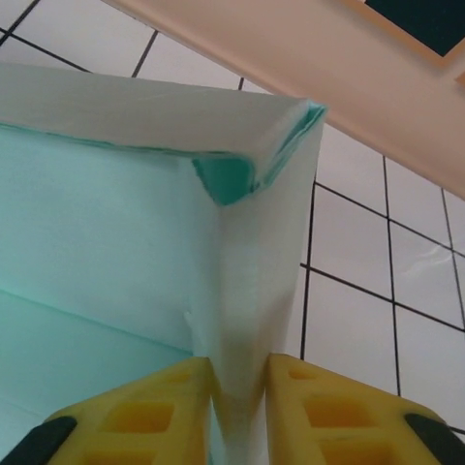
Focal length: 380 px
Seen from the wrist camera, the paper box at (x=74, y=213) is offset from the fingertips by 1.9 inches to the left.
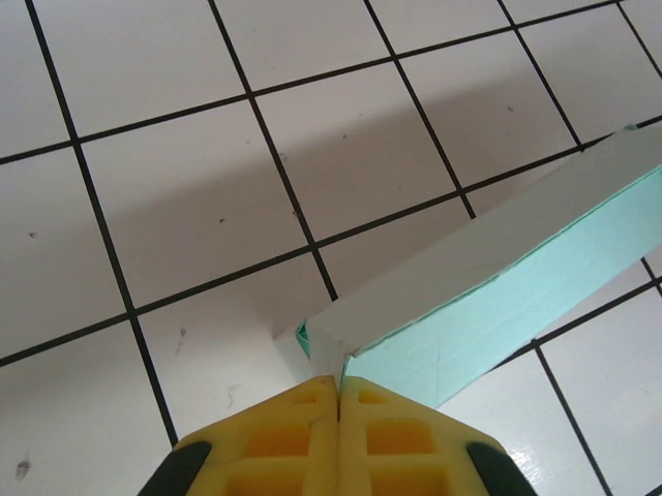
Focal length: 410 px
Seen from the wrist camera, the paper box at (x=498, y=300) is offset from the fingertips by 2.0 inches to the right.
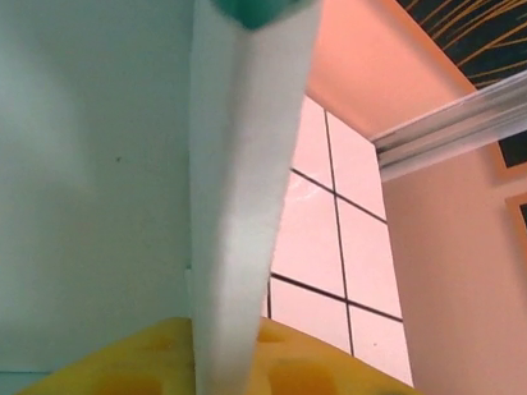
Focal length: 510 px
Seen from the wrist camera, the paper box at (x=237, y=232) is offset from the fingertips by 0.1 inches to the right.
